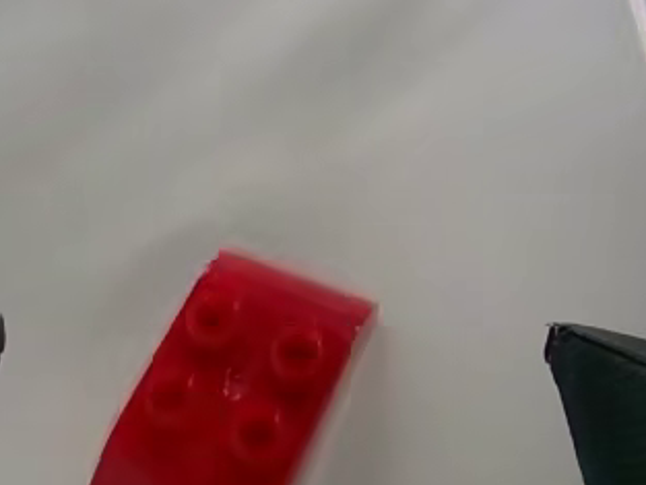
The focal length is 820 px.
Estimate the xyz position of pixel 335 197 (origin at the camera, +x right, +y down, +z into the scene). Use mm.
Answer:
(2, -10, 180)

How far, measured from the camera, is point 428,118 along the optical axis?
194 millimetres

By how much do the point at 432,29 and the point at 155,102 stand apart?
0.071 metres

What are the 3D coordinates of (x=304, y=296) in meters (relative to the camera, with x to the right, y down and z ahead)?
(-0.004, 0.010, 0.155)

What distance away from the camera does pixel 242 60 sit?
8.23 inches

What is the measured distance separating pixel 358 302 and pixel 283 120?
5.9cm

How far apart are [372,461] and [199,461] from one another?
0.099 feet

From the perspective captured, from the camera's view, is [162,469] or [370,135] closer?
[162,469]

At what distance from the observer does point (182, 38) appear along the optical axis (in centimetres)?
21.5

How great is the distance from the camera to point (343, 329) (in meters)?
0.149

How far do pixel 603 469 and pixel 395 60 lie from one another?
13.5 centimetres

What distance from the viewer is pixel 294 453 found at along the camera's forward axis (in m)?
0.137

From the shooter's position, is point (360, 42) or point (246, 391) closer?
point (246, 391)

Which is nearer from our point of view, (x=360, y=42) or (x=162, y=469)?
(x=162, y=469)

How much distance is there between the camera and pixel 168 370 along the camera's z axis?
0.477ft

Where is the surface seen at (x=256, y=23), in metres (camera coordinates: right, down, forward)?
(-0.018, -0.057, 0.216)

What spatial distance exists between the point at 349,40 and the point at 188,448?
0.383 ft

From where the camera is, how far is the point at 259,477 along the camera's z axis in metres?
0.136

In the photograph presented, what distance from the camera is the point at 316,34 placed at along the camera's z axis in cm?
21.3

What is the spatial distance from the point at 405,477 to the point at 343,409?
16 millimetres

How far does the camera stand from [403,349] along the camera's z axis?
154 millimetres
